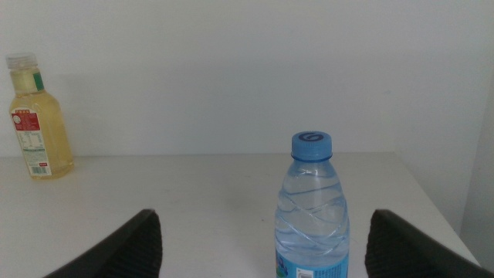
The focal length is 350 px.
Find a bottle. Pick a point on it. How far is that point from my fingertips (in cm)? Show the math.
Where the fingertips would meet: pixel (266, 232), depth ≈ 11.9 cm
Bottle: pixel (311, 222), depth ≈ 27.7 cm
Forward = object depth - fingertip depth = 27.7 - 11.9 = 15.8 cm
Right of the fingertips ≈ 4.5 cm
Down from the fingertips ≈ 3.4 cm
Distance = √(forward² + right² + down²) = √(15.8² + 4.5² + 3.4²) = 16.8 cm
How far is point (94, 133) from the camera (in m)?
0.680
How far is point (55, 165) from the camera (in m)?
0.598
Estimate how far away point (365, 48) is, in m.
0.583
